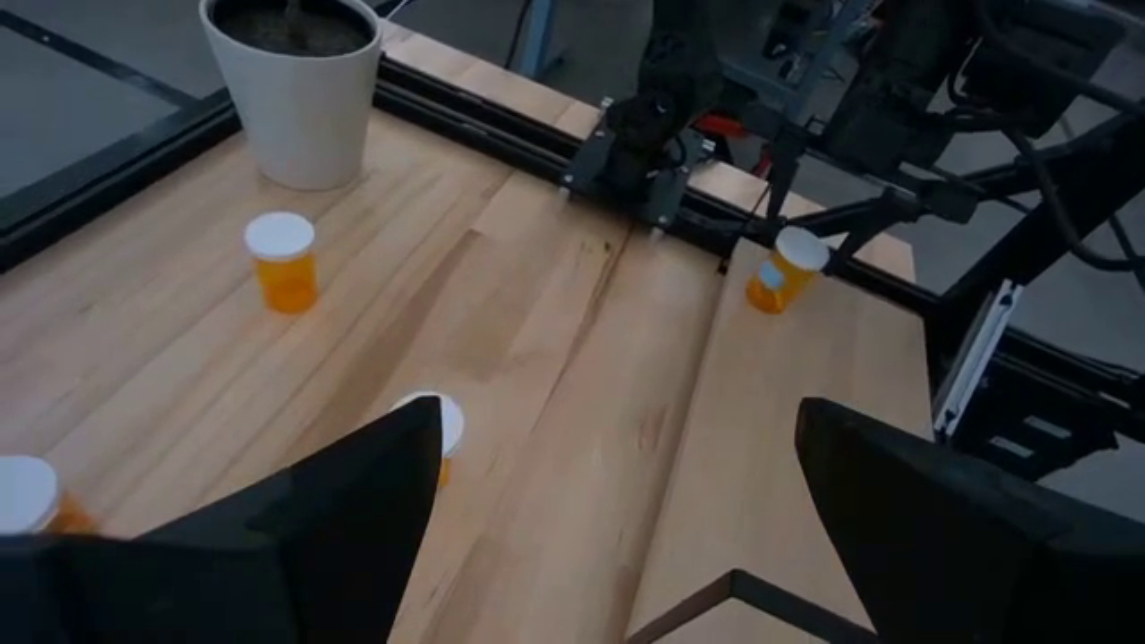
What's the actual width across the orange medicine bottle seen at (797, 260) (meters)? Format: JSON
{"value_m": 0.038}
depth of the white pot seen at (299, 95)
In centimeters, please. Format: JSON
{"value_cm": 45.4}
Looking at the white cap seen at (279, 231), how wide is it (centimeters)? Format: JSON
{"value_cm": 4.5}
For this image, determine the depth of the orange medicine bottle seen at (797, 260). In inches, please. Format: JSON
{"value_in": 19.1}
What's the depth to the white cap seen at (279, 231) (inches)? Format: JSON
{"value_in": 16.3}
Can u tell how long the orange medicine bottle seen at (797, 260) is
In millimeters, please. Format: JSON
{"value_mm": 76}
